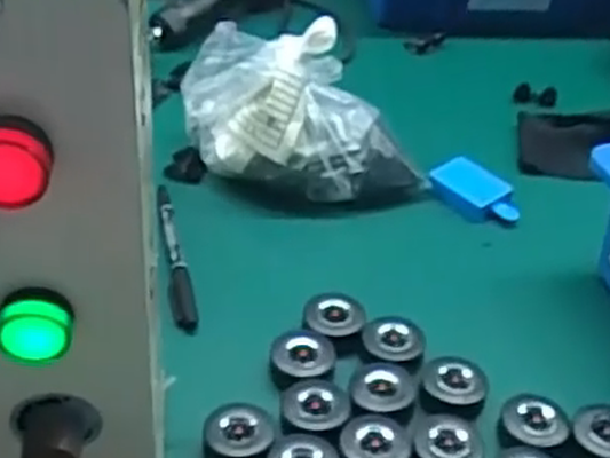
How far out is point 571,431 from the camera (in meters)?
0.484

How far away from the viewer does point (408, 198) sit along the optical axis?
65.0 centimetres

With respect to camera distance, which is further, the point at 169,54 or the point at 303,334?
the point at 169,54

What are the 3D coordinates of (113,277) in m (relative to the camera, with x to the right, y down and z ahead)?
(-0.072, 0.018, 0.337)

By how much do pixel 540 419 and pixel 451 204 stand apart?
0.204 m

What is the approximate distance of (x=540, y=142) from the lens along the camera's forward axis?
28.15 inches

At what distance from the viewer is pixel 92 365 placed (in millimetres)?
359

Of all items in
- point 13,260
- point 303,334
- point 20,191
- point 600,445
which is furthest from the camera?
point 303,334

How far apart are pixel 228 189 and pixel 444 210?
0.157 meters

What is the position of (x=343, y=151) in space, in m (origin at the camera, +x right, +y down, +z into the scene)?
(0.027, -0.054, 0.628)

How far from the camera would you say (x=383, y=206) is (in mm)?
652

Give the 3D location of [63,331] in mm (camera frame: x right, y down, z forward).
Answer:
(-93, 39, 347)

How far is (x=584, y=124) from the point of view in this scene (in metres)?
0.719

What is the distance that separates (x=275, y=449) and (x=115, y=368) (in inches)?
5.03

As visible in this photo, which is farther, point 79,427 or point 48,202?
point 79,427

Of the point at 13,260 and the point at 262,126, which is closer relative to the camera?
the point at 13,260

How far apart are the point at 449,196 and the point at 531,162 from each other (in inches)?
3.62

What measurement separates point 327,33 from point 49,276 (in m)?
0.349

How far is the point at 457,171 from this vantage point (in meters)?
0.664

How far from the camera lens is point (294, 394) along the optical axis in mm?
490

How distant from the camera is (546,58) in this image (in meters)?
0.835

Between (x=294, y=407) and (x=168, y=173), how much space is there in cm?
23.3

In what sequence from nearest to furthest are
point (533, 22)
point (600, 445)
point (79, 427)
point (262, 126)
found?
1. point (79, 427)
2. point (600, 445)
3. point (262, 126)
4. point (533, 22)
